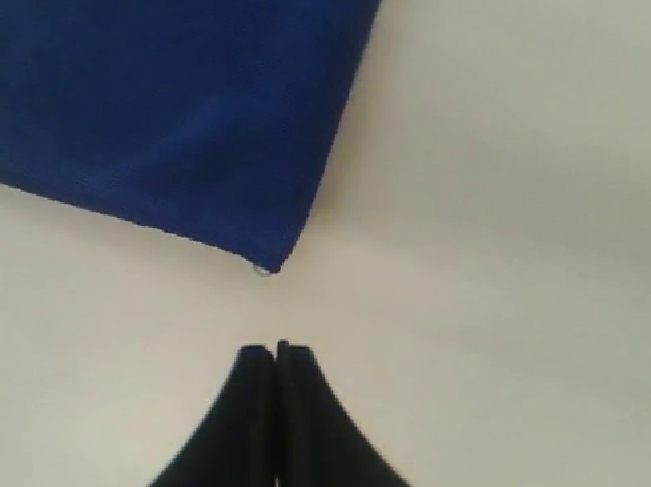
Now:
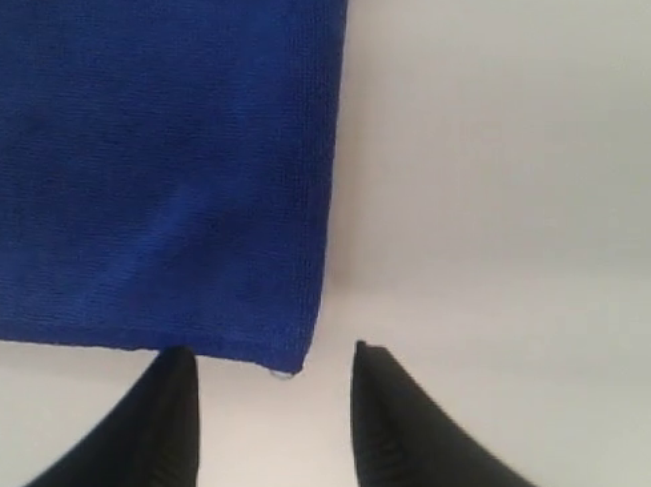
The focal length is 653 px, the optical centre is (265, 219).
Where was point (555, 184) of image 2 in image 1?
[521, 174]
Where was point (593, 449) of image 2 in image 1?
[496, 393]
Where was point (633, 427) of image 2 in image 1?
[532, 383]
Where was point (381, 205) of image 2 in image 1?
[375, 159]
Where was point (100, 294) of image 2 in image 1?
[126, 173]
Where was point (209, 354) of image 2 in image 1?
[206, 242]
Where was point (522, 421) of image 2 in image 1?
[445, 359]
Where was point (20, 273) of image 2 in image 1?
[62, 140]
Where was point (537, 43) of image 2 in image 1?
[535, 55]
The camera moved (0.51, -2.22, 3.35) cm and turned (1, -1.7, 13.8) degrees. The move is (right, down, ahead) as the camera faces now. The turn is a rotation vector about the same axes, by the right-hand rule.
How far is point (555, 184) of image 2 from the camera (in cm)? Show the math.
Match in image 1: (521, 174)
Lens distortion: small
With the camera's turn undone = (521, 174) rotated by (-1, 1.7, -13.8) degrees = (526, 122)
Shift in y = 122 - 184 = -62 px
Pixels from centre = 122 - 219 = -97 px
Depth = (focal length · move down - pixels from centre · move ahead) / shift = (653 · (-2.22) - (-97) · 3.35) / (-62) = (-1449.66 - (-324.95)) / (-62) = -1124.71 / (-62) = 18.1 cm
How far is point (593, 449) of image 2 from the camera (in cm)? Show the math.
Match in image 1: (496, 393)
Lens distortion: small
With the camera's turn undone = (496, 393) rotated by (-1, 1.7, -13.8) degrees = (556, 344)
Shift in y = 344 - 449 = -105 px
Pixels from centre = 344 - 219 = 125 px
Depth = (focal length · move down - pixels from centre · move ahead) / shift = (653 · (-2.22) - 125 · 3.35) / (-105) = (-1449.66 - 418.75) / (-105) = -1868.41 / (-105) = 17.8 cm
